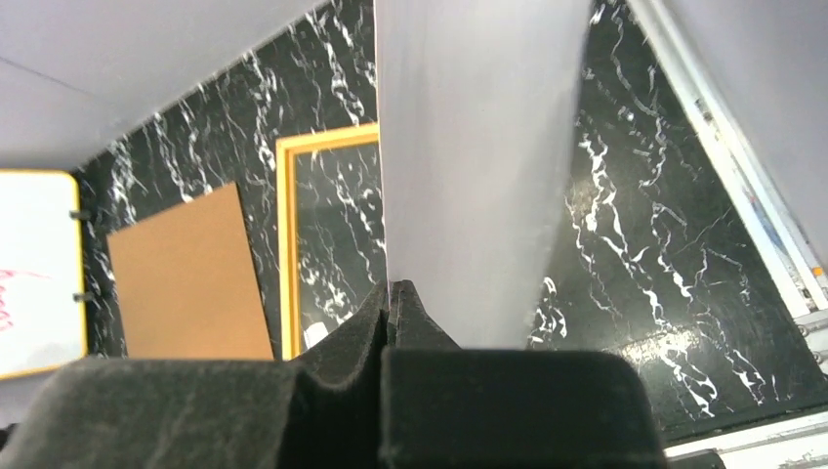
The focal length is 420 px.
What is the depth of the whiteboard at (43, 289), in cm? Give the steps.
True size ~ 34.8 cm
Edge pixels: (43, 171), (43, 370)
Apparent size = 370 - 171 = 199 px
Depth = focal length * true size / apparent size = 420 * 34.8 / 199 = 73.4 cm
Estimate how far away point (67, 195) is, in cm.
76.4
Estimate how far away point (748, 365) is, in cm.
44.8
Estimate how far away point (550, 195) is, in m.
0.516
